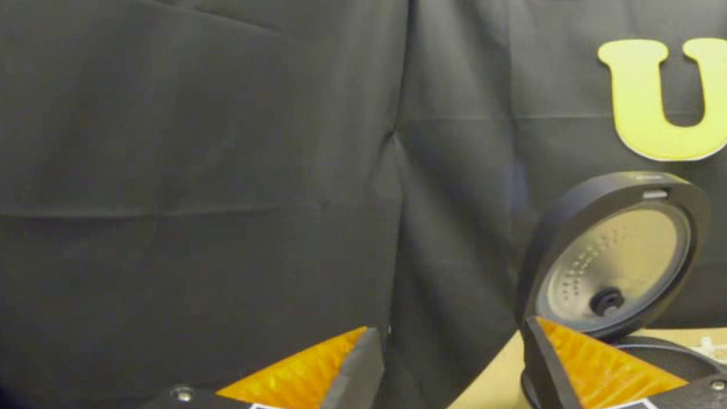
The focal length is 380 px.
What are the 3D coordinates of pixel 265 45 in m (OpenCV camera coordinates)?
(-0.223, -0.361, 0.699)

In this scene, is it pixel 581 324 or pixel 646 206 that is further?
pixel 581 324

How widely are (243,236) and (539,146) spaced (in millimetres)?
704

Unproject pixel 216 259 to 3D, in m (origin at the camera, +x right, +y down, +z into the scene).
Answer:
(-0.281, 0.126, 0.665)

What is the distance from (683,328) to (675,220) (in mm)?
607

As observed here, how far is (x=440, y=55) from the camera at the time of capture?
934 mm

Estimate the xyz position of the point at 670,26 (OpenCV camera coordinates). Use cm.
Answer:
(73.8, -47.7, 57.2)

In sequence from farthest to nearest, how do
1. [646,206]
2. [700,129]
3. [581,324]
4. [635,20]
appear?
[635,20] → [700,129] → [581,324] → [646,206]

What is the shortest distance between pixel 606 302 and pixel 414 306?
71.9cm

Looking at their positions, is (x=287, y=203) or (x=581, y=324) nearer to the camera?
(x=581, y=324)

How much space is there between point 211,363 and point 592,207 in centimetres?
72.9

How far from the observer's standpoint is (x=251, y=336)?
0.711 meters

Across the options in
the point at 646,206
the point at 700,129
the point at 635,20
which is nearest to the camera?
the point at 646,206

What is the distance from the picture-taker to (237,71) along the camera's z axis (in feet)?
2.185

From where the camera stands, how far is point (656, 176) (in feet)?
0.984

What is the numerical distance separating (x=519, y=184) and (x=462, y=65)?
1.305 feet

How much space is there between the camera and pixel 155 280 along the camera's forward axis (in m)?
0.580

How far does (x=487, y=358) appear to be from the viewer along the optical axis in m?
0.977

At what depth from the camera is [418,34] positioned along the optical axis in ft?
3.188

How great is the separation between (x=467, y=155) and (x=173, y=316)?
31.39 inches

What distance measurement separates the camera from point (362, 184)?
915mm

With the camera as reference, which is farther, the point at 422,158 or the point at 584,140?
the point at 422,158

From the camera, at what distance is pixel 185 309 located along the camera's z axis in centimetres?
61.7
